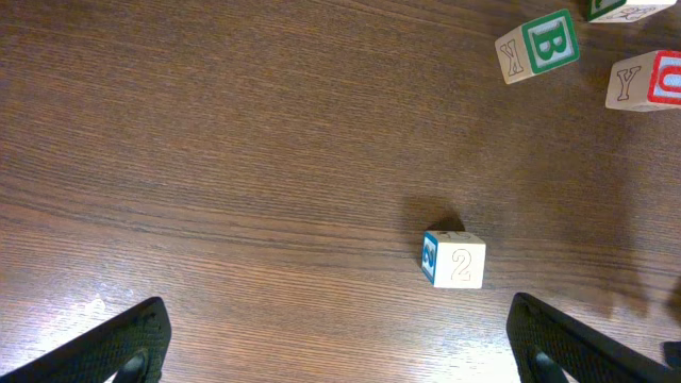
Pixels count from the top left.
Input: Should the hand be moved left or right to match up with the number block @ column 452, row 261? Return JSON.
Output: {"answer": "right"}
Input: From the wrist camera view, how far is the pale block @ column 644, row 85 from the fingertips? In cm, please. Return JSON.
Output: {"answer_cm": 23.7}
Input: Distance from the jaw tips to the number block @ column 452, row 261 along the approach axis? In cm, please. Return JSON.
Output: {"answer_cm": 10.1}
